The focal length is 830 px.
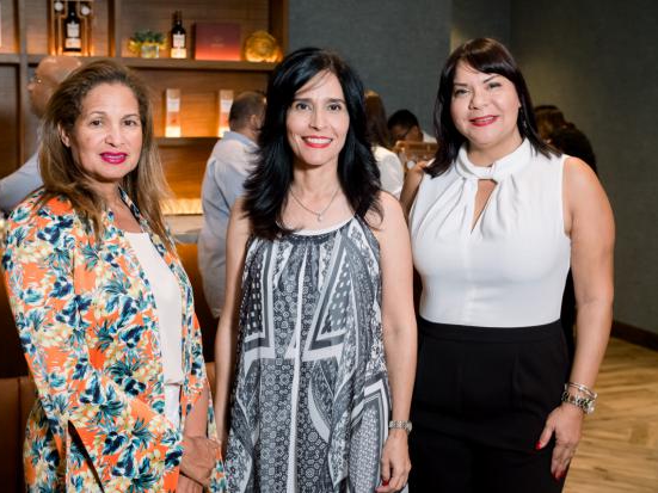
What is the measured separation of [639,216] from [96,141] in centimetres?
570

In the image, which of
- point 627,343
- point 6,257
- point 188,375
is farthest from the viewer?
point 627,343

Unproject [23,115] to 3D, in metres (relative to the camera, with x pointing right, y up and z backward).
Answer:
(-1.90, 0.82, -5.16)

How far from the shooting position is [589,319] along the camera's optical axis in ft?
6.70

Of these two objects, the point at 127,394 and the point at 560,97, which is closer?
the point at 127,394

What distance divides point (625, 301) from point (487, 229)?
17.3 ft

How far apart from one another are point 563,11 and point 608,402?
13.0 ft

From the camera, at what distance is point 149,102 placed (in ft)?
6.35

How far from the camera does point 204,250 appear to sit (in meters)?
4.00

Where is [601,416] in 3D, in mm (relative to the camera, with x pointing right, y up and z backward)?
(1632, -1017, -5012)

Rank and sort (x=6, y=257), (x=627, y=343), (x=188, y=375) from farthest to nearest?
(x=627, y=343), (x=188, y=375), (x=6, y=257)

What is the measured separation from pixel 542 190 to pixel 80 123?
42.8 inches

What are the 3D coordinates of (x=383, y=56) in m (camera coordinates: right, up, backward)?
(0.39, 1.35, -5.94)

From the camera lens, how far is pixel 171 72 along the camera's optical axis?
5698 mm

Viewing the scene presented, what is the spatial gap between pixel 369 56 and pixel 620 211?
8.38ft

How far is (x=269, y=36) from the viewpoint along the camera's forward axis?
561cm

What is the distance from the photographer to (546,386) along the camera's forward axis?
2.05 meters

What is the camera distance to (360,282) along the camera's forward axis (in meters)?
1.95

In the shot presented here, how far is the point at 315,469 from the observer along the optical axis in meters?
1.94

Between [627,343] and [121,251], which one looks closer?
[121,251]

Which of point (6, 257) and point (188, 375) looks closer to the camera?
point (6, 257)

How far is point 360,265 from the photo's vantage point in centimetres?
196

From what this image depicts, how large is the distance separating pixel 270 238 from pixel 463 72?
630 mm
